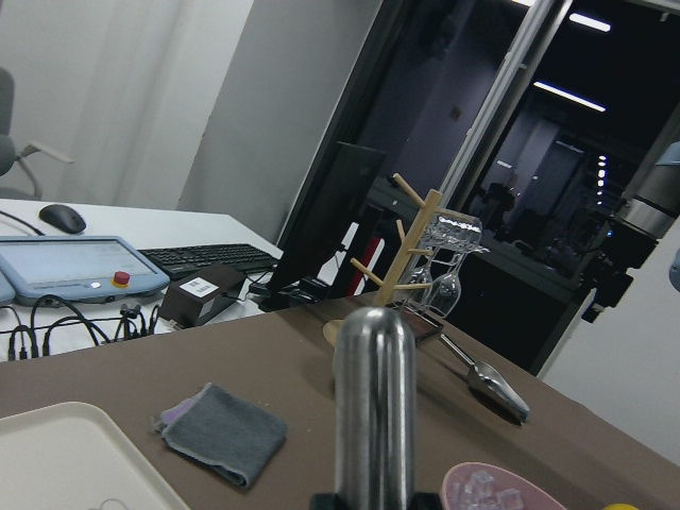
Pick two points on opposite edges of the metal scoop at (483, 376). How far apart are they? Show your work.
Physical span: about 6.1 cm
Edge pixels: (474, 390), (490, 366)
Apparent span = sqrt((490 - 474)^2 + (390 - 366)^2) = 29 px
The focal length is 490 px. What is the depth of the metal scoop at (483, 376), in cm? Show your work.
Distance from the camera = focal length * physical span / apparent span = 490 * 6.1 / 29 = 103.1 cm
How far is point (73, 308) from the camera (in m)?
0.753
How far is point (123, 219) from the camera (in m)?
1.227
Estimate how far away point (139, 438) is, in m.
0.528
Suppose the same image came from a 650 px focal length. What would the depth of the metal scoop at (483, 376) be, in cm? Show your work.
Distance from the camera = focal length * physical span / apparent span = 650 * 6.1 / 29 = 136.7 cm
